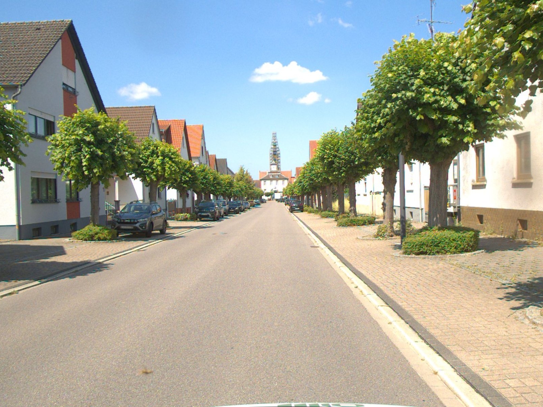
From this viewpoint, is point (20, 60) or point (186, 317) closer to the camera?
point (186, 317)

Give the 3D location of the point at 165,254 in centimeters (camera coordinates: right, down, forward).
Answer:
(-314, 145, 1639)

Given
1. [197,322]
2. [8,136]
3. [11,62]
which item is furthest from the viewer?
[11,62]

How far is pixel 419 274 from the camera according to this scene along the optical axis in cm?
1049

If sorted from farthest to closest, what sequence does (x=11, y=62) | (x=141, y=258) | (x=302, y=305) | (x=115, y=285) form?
(x=11, y=62)
(x=141, y=258)
(x=115, y=285)
(x=302, y=305)

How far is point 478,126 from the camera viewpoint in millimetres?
12370

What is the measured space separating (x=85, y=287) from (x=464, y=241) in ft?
28.4

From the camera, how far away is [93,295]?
9307mm

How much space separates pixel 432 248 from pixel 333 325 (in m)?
7.32

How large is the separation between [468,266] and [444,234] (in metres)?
2.18

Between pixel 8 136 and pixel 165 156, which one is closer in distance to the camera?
pixel 8 136

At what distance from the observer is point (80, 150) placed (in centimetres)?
2158

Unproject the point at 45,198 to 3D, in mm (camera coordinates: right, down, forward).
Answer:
(-10322, -209, 25508)

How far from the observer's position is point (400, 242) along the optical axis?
17152 mm

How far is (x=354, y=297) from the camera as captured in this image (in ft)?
28.2

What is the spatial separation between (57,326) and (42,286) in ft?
14.1

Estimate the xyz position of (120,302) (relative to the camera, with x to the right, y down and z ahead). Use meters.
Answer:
(-2.31, 1.45, 8.51)

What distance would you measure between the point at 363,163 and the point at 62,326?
22583 millimetres

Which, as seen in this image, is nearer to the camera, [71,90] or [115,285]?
[115,285]

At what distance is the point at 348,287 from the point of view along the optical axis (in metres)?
9.74

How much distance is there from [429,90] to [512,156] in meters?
6.43

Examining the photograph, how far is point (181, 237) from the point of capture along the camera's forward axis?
24330 mm

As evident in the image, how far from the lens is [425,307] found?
294 inches
